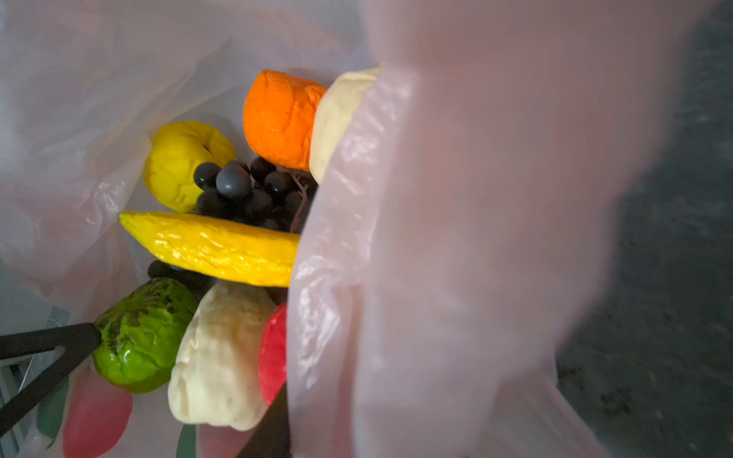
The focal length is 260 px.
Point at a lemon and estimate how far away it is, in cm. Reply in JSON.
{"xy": [189, 144], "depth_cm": 17.8}
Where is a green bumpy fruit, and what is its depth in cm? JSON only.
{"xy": [143, 326], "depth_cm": 16.9}
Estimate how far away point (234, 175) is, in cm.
15.9
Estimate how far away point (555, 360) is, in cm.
12.1
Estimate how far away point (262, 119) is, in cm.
14.4
